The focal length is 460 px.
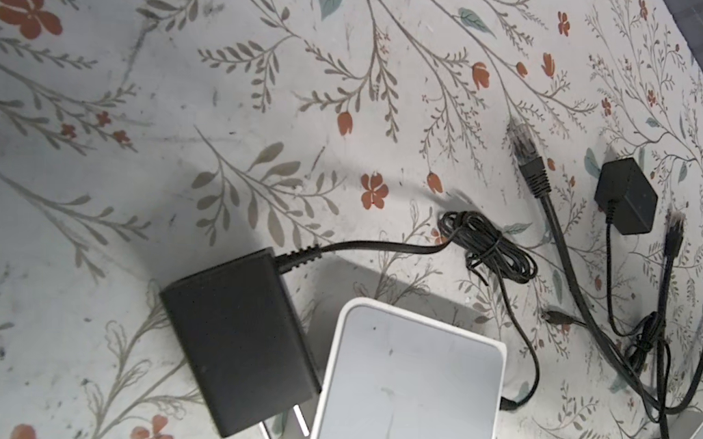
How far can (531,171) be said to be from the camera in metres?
0.28

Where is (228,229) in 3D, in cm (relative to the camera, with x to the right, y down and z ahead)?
(-4.4, 0.4, 18.7)

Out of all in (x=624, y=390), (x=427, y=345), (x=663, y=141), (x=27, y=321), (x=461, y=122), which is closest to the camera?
(x=27, y=321)

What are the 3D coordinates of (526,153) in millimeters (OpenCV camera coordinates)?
(115, -40, 288)

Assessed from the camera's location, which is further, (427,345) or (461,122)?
(461,122)

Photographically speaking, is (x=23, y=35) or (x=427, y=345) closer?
(x=23, y=35)

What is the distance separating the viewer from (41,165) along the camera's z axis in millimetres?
161

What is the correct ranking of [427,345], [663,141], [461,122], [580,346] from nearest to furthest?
[427,345], [461,122], [580,346], [663,141]

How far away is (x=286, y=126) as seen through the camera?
20.4cm

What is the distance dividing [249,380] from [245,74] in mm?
109

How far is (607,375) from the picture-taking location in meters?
0.32

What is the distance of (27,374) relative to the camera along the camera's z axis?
0.15 metres

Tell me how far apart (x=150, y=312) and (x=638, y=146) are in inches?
15.45

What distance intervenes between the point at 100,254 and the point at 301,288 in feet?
0.23

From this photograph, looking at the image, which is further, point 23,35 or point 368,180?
point 368,180

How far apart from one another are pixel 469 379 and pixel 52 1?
0.669ft

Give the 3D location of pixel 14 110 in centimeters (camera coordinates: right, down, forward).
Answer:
(-9.6, -2.9, 15.9)

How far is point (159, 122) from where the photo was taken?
17.9 centimetres

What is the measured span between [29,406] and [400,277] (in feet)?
0.46

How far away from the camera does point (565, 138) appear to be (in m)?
0.32

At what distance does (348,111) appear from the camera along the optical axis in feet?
0.72

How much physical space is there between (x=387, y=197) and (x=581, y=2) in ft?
0.80

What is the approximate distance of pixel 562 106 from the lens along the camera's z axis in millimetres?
315
